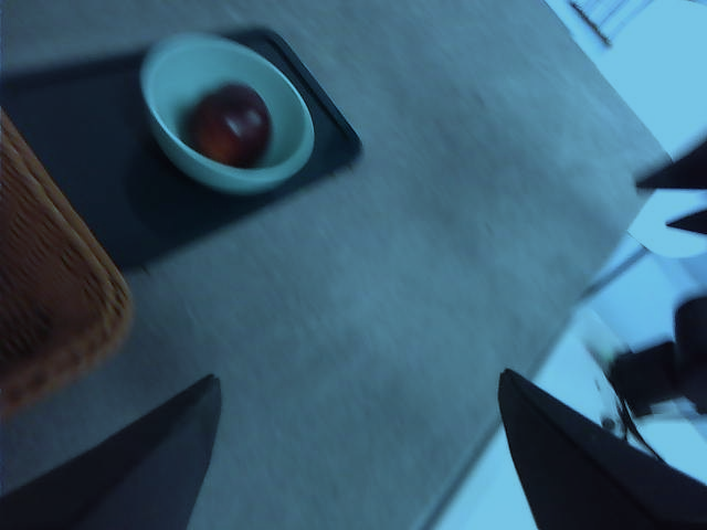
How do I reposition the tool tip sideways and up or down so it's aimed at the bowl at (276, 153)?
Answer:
left: 3 in / up: 1 in
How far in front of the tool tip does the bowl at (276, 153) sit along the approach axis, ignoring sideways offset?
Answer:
12 in
